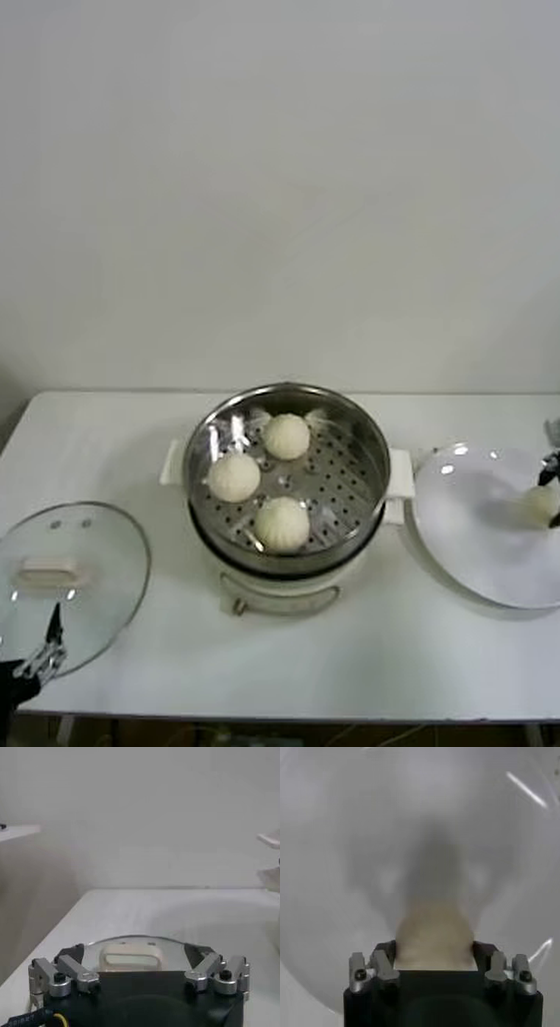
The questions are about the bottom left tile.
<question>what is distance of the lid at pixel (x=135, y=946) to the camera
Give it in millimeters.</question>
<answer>333 mm</answer>
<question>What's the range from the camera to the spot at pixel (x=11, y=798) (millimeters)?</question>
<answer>720 mm</answer>
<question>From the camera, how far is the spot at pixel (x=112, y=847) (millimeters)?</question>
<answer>730 mm</answer>
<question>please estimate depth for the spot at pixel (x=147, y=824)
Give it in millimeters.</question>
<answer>697 mm</answer>
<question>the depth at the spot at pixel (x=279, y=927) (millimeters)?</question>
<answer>417 mm</answer>
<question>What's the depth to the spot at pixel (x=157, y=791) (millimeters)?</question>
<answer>665 mm</answer>
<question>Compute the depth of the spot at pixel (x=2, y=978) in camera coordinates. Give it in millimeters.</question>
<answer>974 mm</answer>
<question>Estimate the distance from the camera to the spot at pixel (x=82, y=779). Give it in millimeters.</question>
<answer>677 mm</answer>
